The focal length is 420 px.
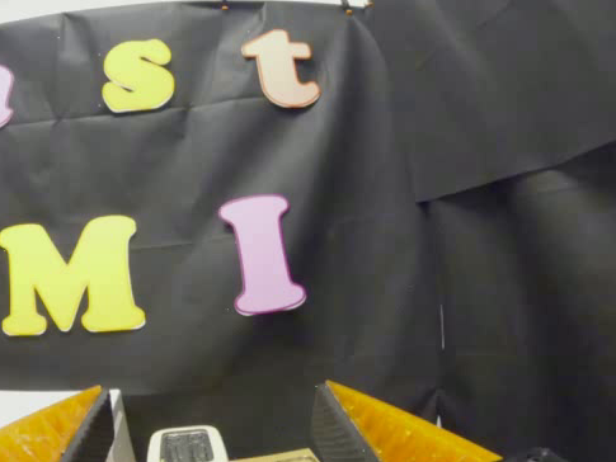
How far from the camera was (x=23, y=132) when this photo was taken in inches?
32.69

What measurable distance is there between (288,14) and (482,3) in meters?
0.629

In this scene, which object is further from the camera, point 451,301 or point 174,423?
point 451,301

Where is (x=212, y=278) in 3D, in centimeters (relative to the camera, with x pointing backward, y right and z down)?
(-92.0, -21.8, 12.6)

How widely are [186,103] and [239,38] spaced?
301mm

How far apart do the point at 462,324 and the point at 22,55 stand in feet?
4.718

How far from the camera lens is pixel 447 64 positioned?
2.912 ft

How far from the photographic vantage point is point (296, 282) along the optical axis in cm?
97.6

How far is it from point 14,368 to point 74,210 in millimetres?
477

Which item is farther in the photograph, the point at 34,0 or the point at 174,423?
the point at 34,0

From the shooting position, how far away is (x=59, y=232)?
836 mm

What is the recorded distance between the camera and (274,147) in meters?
1.021

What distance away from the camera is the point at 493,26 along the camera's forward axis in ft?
2.395

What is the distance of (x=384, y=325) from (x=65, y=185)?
88.5 centimetres

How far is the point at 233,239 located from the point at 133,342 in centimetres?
36.3

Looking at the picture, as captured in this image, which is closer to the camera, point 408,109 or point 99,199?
point 99,199

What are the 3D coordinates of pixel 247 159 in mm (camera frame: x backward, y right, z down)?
(-996, -147, -203)

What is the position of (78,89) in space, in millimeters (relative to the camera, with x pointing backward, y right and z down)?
(-897, -587, -440)

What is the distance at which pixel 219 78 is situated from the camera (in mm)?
1019

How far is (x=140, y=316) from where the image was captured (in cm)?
86.1

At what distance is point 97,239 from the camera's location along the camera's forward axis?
86.3 centimetres
